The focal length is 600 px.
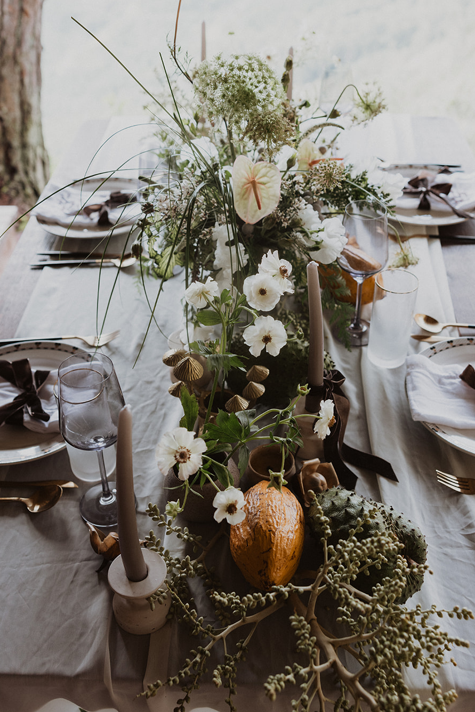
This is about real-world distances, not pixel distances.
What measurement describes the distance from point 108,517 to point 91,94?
414cm

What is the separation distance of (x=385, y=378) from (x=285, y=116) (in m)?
0.48

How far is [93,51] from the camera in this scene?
4.40 meters

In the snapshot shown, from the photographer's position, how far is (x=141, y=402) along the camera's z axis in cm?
104

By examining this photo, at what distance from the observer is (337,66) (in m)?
1.58

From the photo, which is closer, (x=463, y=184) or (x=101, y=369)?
(x=101, y=369)

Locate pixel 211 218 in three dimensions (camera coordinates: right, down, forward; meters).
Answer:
(-0.04, -0.23, 1.02)

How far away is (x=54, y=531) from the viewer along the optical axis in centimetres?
83

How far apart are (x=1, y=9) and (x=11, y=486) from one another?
3.34 metres

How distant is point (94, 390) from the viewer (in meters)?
0.72

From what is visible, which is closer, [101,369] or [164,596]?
[164,596]

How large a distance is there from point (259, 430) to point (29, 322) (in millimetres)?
753

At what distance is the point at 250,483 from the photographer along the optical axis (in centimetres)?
82

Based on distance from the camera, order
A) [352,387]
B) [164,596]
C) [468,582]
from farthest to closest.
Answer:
[352,387] → [468,582] → [164,596]

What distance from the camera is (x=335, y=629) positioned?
2.26ft

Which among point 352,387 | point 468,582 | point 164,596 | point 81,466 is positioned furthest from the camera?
point 352,387

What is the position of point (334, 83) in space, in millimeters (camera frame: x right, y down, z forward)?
(258, -720, 1615)

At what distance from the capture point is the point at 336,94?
1.62m

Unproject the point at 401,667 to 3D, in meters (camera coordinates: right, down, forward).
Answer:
(0.15, 0.29, 0.55)

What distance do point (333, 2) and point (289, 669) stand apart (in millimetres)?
4659

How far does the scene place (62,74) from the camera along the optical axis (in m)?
4.35

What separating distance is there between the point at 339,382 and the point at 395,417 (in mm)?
184

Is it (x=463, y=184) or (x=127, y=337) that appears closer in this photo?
(x=127, y=337)
